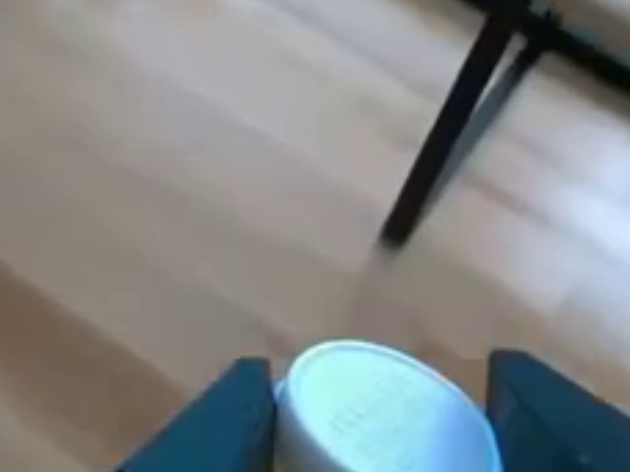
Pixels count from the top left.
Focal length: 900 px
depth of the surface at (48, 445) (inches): 12
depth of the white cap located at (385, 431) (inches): 4
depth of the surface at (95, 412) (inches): 12
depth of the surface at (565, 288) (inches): 16
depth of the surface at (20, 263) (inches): 13
